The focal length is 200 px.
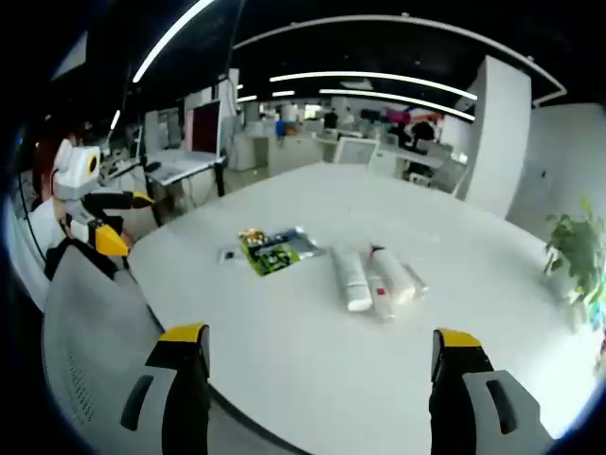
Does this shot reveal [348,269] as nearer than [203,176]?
Yes

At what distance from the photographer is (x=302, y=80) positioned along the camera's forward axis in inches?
136.52

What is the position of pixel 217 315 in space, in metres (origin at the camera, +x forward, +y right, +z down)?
(0.284, -0.161, 0.128)

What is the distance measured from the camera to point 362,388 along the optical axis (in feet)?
0.662

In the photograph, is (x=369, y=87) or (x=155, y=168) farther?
(x=369, y=87)

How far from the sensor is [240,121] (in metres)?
3.272

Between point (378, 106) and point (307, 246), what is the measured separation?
14.531 ft

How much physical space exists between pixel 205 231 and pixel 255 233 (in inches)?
5.78

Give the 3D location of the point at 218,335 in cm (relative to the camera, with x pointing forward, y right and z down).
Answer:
(25.3, -14.7, 14.9)

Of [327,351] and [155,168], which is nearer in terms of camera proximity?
[327,351]

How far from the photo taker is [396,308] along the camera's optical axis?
319 millimetres

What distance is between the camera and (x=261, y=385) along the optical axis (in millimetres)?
199

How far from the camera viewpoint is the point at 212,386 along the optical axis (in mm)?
183

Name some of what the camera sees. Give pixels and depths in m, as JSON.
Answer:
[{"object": "white table", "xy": [312, 370], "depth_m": 0.225}]

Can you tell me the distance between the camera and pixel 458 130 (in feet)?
10.843

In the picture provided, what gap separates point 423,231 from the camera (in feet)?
1.827

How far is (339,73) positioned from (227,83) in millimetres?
2350

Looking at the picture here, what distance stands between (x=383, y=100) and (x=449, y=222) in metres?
4.160
